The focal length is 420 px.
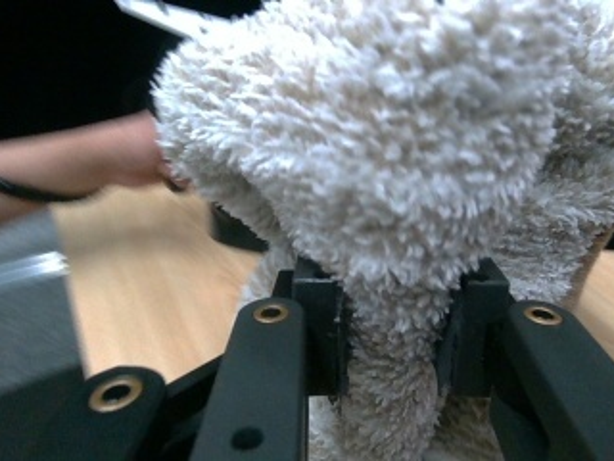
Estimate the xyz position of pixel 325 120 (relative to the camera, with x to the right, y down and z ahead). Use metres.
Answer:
(0.003, -0.019, 0.071)

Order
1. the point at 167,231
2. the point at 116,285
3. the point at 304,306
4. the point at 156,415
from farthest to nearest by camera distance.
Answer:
the point at 167,231
the point at 116,285
the point at 304,306
the point at 156,415

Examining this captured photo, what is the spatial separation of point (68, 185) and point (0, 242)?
1.202 m

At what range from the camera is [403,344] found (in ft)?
0.275

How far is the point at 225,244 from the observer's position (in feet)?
1.517

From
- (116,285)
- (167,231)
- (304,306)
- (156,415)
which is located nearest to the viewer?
(156,415)

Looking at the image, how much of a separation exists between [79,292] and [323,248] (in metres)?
0.394

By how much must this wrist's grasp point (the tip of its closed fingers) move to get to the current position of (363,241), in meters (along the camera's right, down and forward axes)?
(-0.008, -0.004, -0.036)

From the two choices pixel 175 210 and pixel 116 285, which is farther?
pixel 175 210

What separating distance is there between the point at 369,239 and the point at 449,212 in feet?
0.049

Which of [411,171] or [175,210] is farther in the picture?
[175,210]

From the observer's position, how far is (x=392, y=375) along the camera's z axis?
0.288 ft

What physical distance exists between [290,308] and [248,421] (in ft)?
0.087

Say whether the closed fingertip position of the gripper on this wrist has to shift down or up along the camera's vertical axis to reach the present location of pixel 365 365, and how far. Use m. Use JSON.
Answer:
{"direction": "down", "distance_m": 0.023}

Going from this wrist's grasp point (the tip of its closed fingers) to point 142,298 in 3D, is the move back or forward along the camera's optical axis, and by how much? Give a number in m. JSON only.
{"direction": "forward", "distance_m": 0.289}

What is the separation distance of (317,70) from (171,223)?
447 mm

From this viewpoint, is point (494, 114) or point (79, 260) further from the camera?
point (79, 260)

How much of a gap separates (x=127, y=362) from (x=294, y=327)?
324mm

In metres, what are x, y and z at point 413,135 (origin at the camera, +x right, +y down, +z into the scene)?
(0.018, -0.016, 0.068)

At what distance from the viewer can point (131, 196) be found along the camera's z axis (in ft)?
1.730

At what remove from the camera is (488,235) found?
0.243 feet

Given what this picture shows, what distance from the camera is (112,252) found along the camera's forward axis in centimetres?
44.9

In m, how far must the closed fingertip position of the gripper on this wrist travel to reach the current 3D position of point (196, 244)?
0.376

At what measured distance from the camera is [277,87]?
74 mm

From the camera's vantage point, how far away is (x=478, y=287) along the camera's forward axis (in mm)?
76

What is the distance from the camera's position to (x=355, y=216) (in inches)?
2.90

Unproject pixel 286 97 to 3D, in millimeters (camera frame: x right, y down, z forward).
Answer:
(-3, -23, 73)
